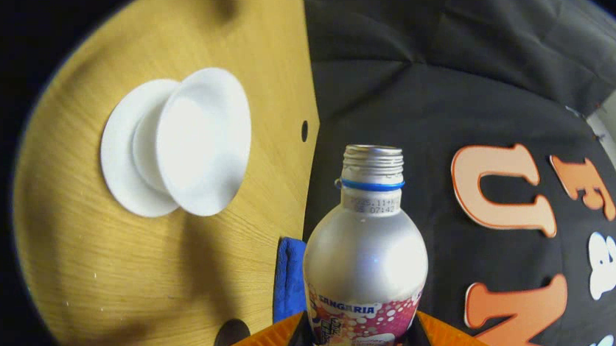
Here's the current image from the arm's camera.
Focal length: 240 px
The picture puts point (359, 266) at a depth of 83mm.
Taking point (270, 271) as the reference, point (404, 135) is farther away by 281mm.
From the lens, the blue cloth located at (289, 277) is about 351mm away.
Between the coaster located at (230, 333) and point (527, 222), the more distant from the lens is point (527, 222).
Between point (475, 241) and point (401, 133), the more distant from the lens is point (401, 133).
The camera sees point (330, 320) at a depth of 89mm.
